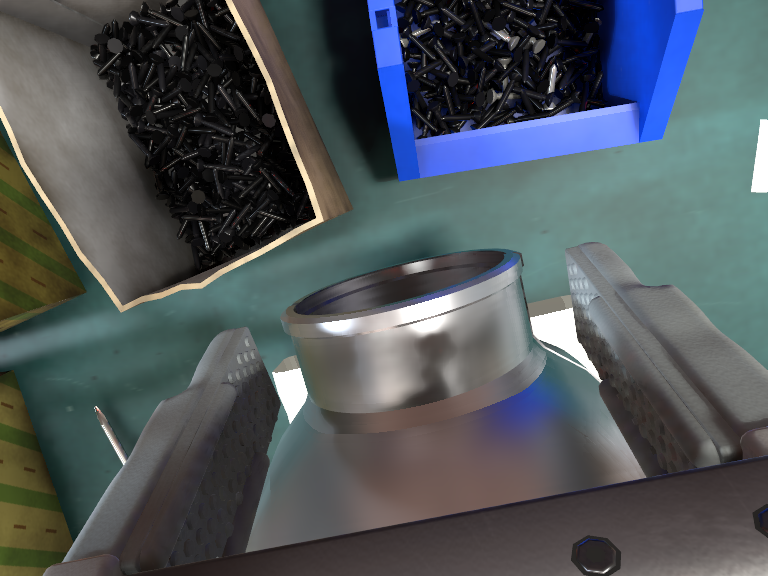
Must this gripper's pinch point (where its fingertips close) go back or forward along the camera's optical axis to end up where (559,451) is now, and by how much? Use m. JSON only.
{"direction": "back", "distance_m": 0.022}

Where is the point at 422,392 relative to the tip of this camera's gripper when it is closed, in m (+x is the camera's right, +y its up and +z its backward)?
(0.002, -0.015, 0.009)

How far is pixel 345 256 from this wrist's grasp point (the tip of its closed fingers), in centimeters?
11.7

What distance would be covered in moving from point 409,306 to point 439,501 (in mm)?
46

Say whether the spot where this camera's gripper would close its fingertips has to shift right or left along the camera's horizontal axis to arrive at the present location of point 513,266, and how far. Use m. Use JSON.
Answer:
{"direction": "right", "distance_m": 0.029}

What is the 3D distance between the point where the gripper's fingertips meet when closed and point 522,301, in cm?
3.6

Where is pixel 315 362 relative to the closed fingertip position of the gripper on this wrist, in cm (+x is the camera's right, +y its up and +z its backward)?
(-2.7, -0.9, -0.2)

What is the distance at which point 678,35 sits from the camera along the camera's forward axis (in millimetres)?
171

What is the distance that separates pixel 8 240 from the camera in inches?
9.42

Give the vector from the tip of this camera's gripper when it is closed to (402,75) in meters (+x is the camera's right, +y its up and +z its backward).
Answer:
(-0.002, 0.081, -0.024)

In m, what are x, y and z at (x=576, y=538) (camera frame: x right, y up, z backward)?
(0.020, -0.026, -0.057)

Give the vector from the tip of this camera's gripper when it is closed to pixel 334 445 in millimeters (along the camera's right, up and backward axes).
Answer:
(-21, -31, 5)

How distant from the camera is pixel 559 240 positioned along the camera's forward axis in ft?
0.835

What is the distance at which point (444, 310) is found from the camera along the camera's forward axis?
0.459 feet

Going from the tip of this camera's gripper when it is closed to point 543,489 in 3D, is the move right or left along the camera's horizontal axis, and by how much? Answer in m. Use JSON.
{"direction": "right", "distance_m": 0.028}

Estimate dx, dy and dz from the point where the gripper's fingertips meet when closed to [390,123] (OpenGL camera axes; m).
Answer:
(-0.006, 0.070, -0.039)

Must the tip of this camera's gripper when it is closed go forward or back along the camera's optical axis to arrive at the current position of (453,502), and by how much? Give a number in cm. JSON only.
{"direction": "back", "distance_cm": 2.9}

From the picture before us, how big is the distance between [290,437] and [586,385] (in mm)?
90

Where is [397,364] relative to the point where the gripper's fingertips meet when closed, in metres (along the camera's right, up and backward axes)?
(-0.004, -0.008, 0.010)
